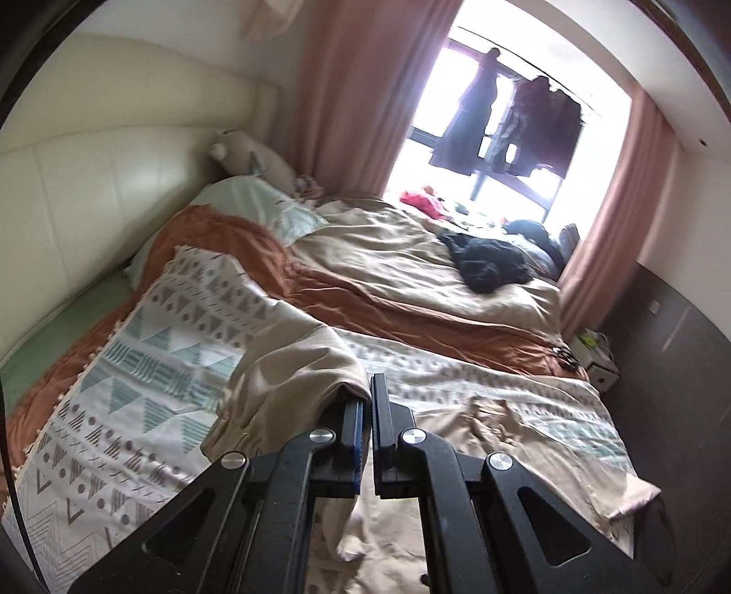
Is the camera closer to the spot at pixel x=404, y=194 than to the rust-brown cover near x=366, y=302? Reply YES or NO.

NO.

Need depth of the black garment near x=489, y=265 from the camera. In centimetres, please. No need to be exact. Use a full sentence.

Looking through the camera, the black garment near x=489, y=265 is about 112cm away.

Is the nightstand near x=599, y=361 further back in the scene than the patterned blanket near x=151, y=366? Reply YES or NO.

YES.

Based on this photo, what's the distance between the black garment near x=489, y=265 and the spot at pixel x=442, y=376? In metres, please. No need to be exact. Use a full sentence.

The direct distance between the black garment near x=489, y=265 and the spot at pixel x=442, y=376 works out to 0.66m.

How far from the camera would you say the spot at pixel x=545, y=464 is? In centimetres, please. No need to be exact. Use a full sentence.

The distance from the camera to the spot at pixel x=545, y=464 is 52cm.

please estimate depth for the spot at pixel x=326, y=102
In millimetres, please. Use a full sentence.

The depth of the spot at pixel x=326, y=102 is 1082mm.

